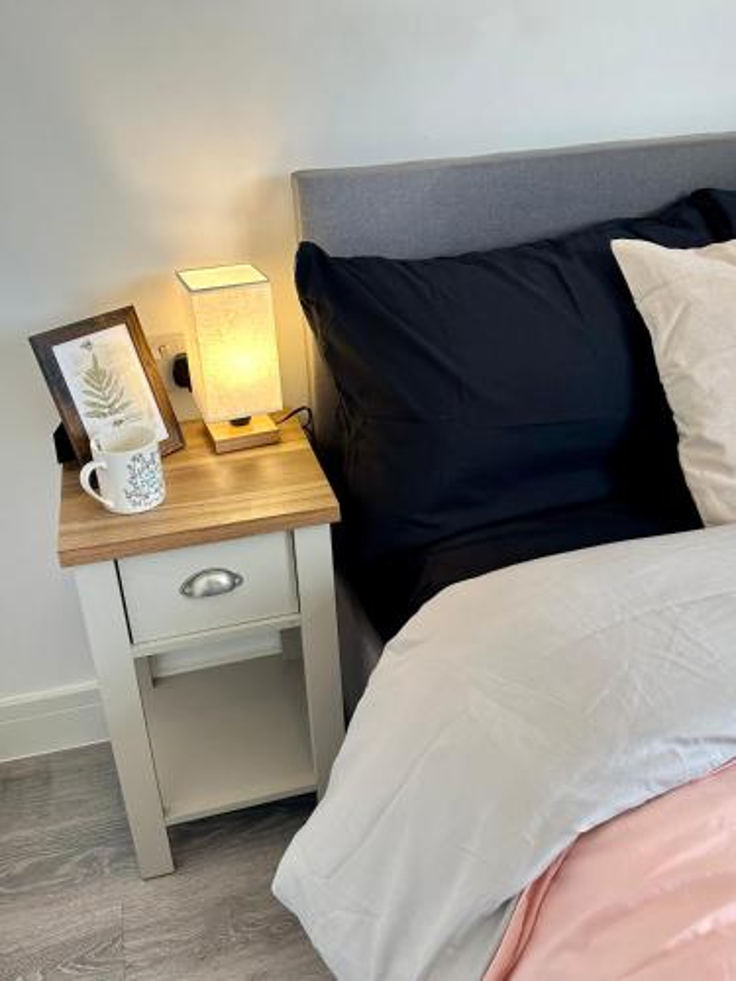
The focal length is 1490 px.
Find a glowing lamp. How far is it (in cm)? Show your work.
Pixel: (232, 354)
Endpoints: (222, 265), (244, 448)
Size in the image = √((244 − 222)² + (448 − 265)²) = 184 px
Actual size ≈ 26.5 cm
Distance from the camera = focal length × actual size ÷ size in the image = 1490 × 26.5 ÷ 184 = 214.6 cm
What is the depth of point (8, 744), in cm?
250.9
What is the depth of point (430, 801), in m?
1.713
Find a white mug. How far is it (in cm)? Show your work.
Pixel: (126, 469)
Endpoints: (118, 430), (134, 513)
Size in the image = √((134 − 118)² + (513 − 430)²) = 85 px
Actual size ≈ 11.3 cm
Distance from the camera = focal length × actual size ÷ size in the image = 1490 × 11.3 ÷ 85 = 198.1 cm
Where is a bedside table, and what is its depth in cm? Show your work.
Pixel: (220, 620)
Endpoints: (165, 872), (201, 424)
Size in the image = √((201 − 165)² + (872 − 424)²) = 449 px
Actual size ≈ 63.8 cm
Distance from the camera = focal length × actual size ÷ size in the image = 1490 × 63.8 ÷ 449 = 211.7 cm
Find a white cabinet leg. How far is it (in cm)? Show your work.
Pixel: (126, 715)
Endpoints: (95, 566), (157, 872)
Size in the image = √((157 − 95)² + (872 − 566)²) = 312 px
Actual size ≈ 44.2 cm
Distance from the camera = focal length × actual size ÷ size in the image = 1490 × 44.2 ÷ 312 = 211.1 cm
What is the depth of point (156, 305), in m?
2.277
